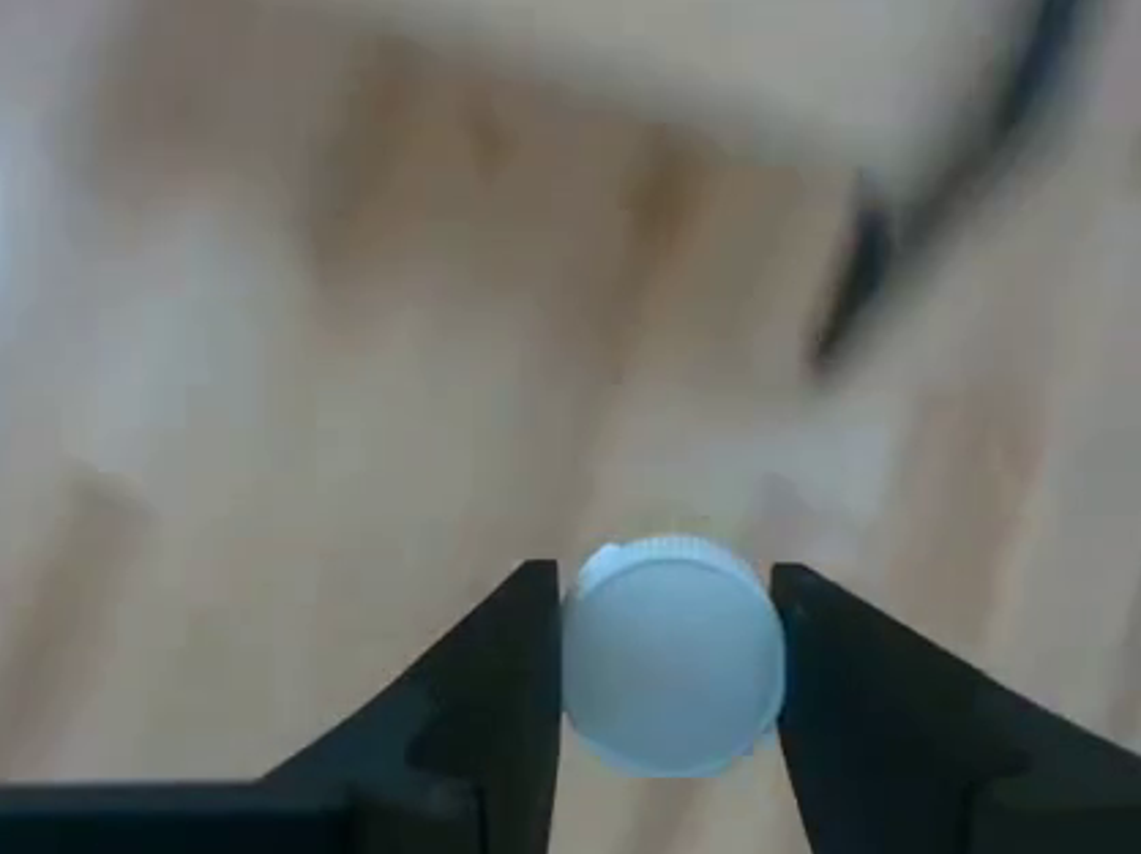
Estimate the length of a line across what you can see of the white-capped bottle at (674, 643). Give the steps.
True size ≈ 2.6 cm
Edges: (674, 536), (674, 776)
Apparent size = 776 − 536 = 240 px
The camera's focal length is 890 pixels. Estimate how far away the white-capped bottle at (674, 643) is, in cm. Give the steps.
Distance from the camera = focal length × true size / apparent size = 890 × 2.6 / 240 = 9.6 cm
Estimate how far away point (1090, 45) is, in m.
0.300
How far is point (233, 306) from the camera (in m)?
0.304
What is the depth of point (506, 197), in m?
0.303
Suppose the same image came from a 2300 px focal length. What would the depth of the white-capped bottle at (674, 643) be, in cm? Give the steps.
Distance from the camera = focal length × true size / apparent size = 2300 × 2.6 / 240 = 24.9 cm
